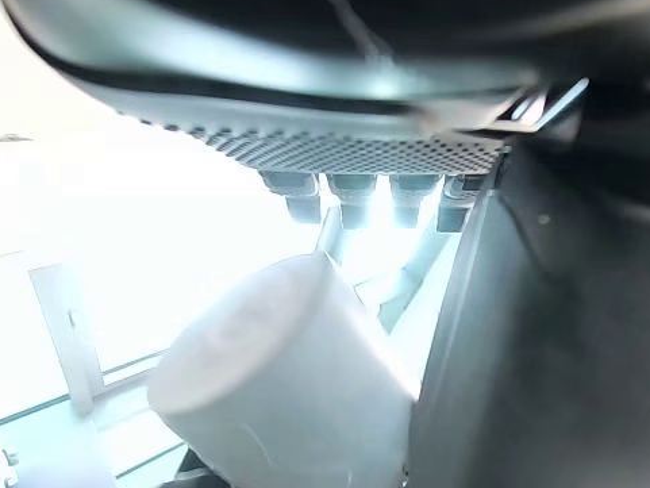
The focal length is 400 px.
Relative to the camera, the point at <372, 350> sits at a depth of 83 mm.
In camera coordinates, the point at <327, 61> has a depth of 48 mm.
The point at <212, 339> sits 89 mm from the camera.
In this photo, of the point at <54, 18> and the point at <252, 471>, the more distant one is the point at <252, 471>.
